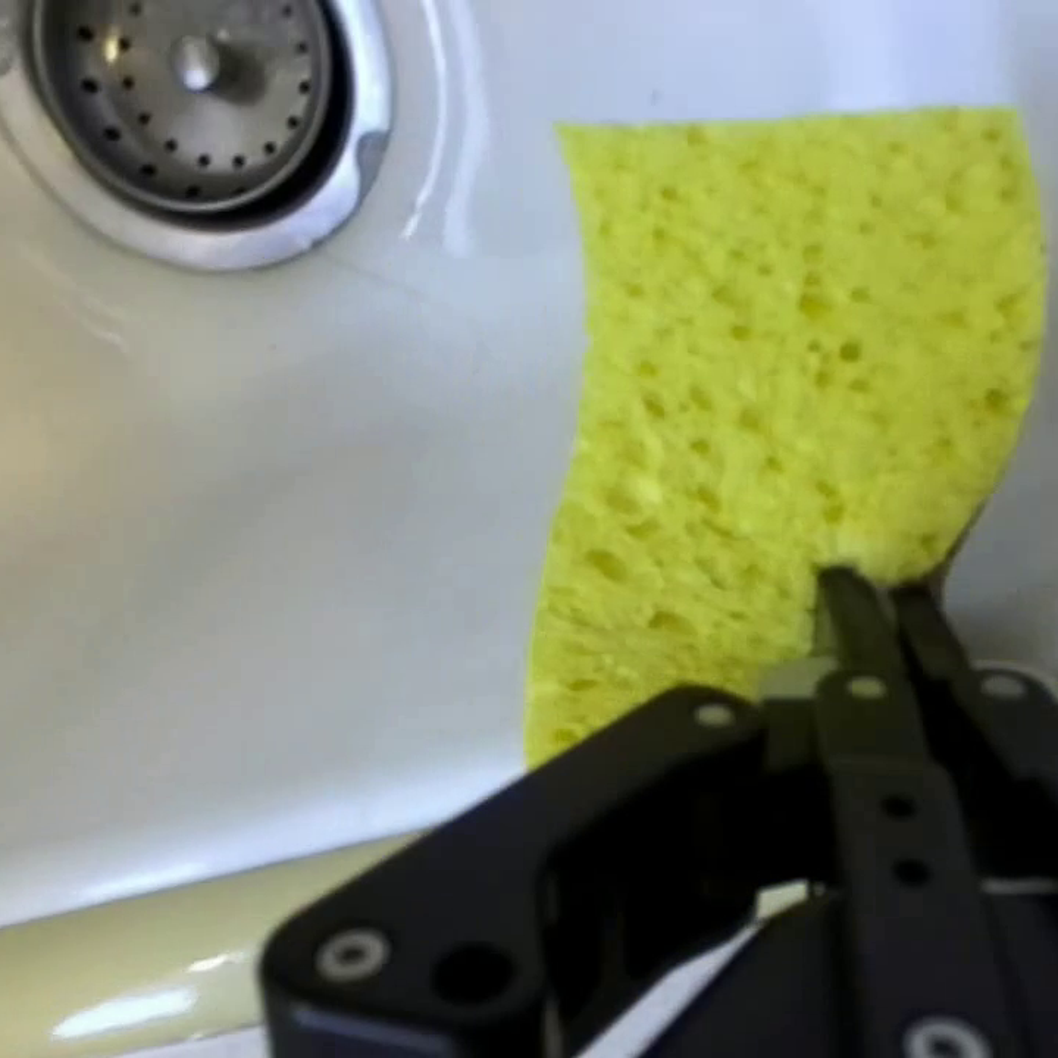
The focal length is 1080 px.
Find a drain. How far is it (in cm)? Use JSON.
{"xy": [190, 108], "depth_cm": 29.8}
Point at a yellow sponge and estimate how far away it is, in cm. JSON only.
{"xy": [817, 244], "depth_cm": 14.8}
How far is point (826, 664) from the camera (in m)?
0.15
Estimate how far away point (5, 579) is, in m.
0.35
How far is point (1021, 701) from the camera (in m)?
0.12
